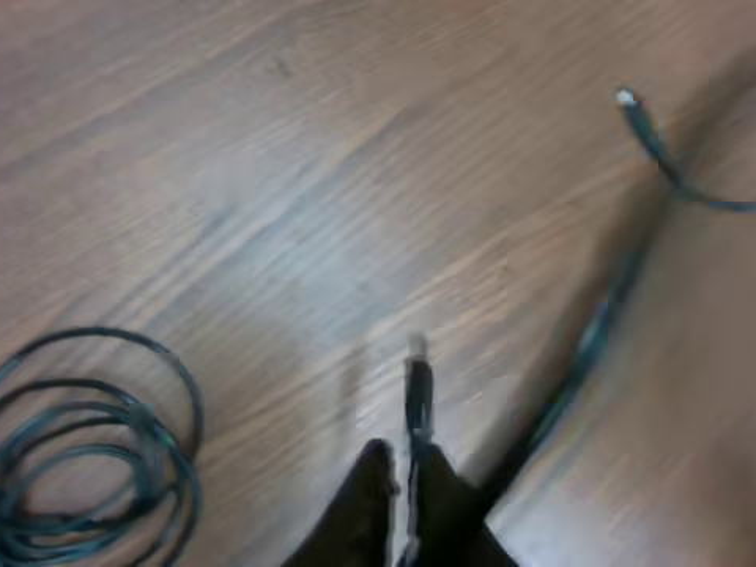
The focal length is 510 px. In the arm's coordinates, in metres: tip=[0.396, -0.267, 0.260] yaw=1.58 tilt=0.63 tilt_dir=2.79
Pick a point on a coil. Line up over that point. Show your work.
Coil: at (60, 449)
Going straight down, the gripper lands at: (309, 378)
Gap right in the picture: about -0.148 m
Gap up in the picture: about -0.043 m
Picture right, in the arm's axes = (cos(yaw), sin(yaw)) = (cos(1.58), sin(1.58)) = (-0.009, 1.000)
Picture up, in the arm's axes = (-sin(yaw), cos(yaw)) = (-1.000, -0.009)
Move = gap right * picture right + gap up * picture up = -0.148 * (-0.009, 1.000) + (-0.043) * (-1.000, -0.009) = (0.044, -0.148) m
New position = tip + move = (0.396, -0.267) + (0.044, -0.148) = (0.440, -0.415) m
Length of the move = sqrt(0.044^2 + (-0.148)^2) = 0.154 m
Lined up before moving (within 0.02 m)? 0.154 >= 0.02, so no
